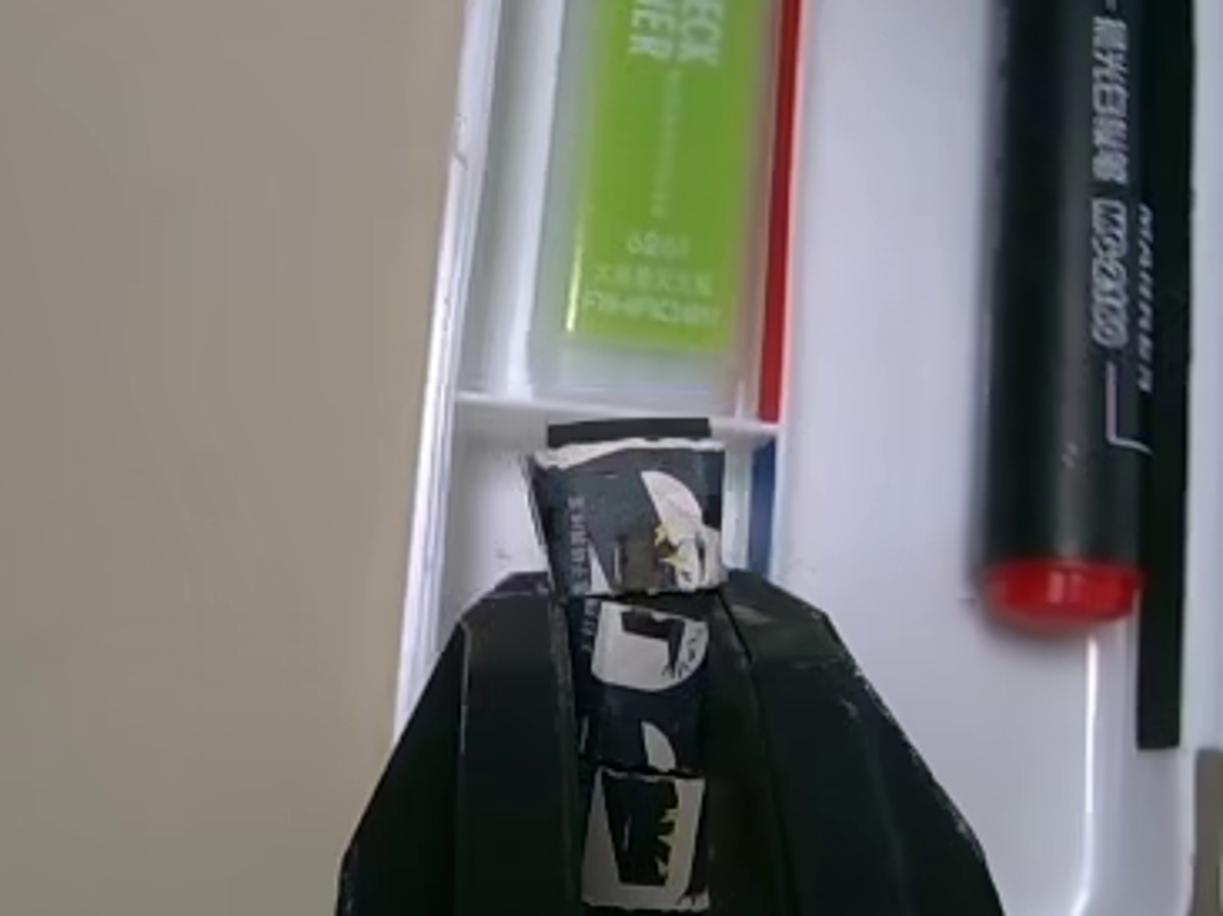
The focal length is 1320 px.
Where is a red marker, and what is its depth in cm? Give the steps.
Position in the image: (1070, 302)
Edges: (1000, 185), (1144, 188)
Apparent size = √((1144 − 1000)² + (188 − 185)²) = 144 px
Physical size ≈ 1.6 cm
Distance = focal length × physical size ÷ apparent size = 1320 × 1.6 ÷ 144 = 14.7 cm
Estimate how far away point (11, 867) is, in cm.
14.5
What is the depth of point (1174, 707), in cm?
14.5
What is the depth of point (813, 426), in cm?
15.5
